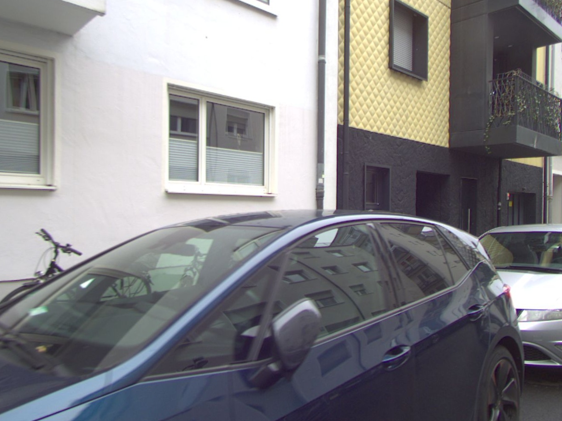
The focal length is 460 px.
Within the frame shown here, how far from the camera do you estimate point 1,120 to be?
449cm

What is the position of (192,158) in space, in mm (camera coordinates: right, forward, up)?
(-1217, 6202, 694)

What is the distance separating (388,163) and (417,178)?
3.90ft

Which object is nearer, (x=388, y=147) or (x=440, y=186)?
(x=388, y=147)

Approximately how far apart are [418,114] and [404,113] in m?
0.58

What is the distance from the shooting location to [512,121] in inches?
413

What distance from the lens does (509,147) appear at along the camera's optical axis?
11.8 m

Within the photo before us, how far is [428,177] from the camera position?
11.9m

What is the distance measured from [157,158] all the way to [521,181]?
12565mm

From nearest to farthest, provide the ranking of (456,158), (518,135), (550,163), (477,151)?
1. (518,135)
2. (456,158)
3. (477,151)
4. (550,163)

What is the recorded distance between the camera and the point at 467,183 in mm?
12473

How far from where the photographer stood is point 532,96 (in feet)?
36.0

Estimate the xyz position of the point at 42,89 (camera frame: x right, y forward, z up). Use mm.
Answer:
(-2575, 4740, 1265)

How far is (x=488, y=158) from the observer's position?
12934 millimetres

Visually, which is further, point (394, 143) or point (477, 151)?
point (477, 151)

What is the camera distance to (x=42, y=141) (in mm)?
4705

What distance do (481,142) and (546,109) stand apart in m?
2.08

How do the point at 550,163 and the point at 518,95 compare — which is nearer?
the point at 518,95

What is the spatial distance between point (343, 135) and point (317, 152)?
2.57 ft

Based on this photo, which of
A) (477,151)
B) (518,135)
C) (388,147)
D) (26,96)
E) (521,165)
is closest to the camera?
(26,96)

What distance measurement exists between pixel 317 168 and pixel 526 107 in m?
5.79

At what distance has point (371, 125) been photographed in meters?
8.96

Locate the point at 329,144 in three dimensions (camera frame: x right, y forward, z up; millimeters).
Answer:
(828, 8056, 1109)
